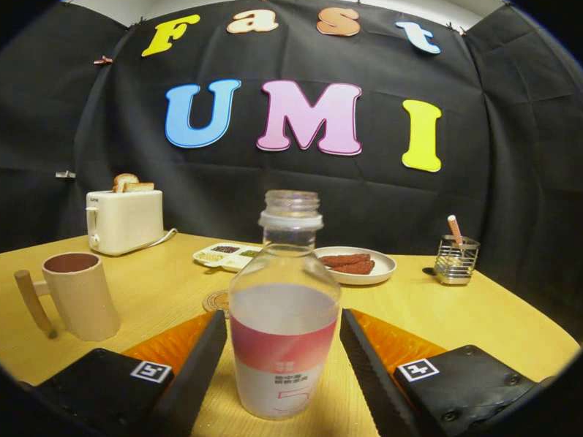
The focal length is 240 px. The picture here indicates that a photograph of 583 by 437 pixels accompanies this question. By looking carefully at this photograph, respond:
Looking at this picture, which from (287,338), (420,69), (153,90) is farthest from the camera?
(153,90)

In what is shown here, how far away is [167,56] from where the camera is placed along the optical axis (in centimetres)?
75.0

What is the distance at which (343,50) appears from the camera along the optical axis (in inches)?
26.72

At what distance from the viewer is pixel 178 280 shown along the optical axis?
36.7 centimetres

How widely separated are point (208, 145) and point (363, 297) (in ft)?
2.40

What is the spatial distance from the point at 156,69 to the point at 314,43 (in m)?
0.72

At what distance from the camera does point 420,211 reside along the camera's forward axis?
71.4cm

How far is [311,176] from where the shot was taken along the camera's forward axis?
0.75 meters

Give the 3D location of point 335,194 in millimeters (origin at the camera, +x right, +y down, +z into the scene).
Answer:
(139, -88, 744)

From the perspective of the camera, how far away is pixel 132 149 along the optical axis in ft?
2.69

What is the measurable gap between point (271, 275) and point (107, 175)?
114.4 cm

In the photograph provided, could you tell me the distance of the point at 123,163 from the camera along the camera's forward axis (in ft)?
2.73

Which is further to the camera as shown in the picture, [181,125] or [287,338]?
[181,125]

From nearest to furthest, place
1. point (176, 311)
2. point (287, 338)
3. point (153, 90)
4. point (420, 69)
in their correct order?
1. point (287, 338)
2. point (176, 311)
3. point (420, 69)
4. point (153, 90)

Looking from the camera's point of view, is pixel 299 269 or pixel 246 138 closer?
pixel 299 269

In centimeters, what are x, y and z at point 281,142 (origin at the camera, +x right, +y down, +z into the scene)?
(-3.3, -28.2, 74.5)

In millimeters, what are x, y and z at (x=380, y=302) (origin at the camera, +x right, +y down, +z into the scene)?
(149, 162, 362)

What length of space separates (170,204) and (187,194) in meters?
0.09

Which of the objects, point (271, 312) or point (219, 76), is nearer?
point (271, 312)

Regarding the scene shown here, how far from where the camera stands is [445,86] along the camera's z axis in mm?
647

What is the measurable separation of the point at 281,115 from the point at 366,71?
1.231 ft

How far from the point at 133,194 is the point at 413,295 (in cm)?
66.4

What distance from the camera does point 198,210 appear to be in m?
0.81
